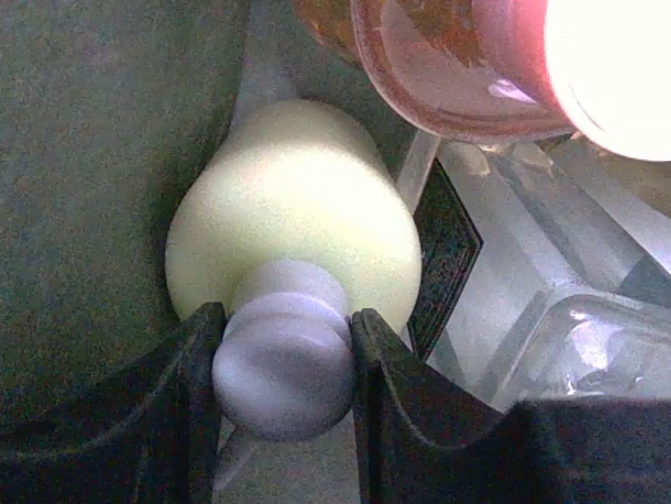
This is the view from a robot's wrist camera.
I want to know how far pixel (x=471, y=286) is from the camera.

16.8 cm.

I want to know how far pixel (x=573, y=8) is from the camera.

5.8 cm.

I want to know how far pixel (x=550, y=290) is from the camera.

13.4 cm.

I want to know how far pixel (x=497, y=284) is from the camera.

15.5 cm.

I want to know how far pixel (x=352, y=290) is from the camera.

15.1 cm.

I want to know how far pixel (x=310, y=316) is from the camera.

11.8 cm.

